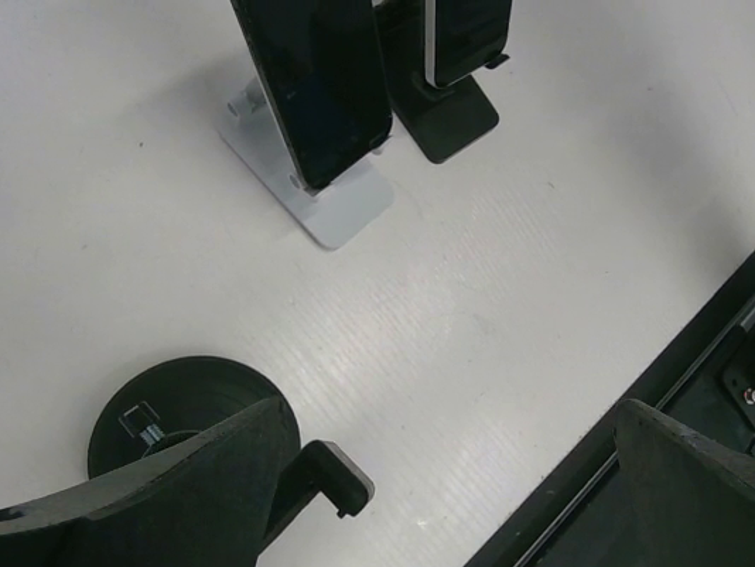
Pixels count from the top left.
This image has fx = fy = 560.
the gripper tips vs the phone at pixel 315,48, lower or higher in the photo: Lower.
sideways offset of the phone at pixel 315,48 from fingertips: Left 67 mm.
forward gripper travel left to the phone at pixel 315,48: 202 mm.
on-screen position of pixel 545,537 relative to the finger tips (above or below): Below.
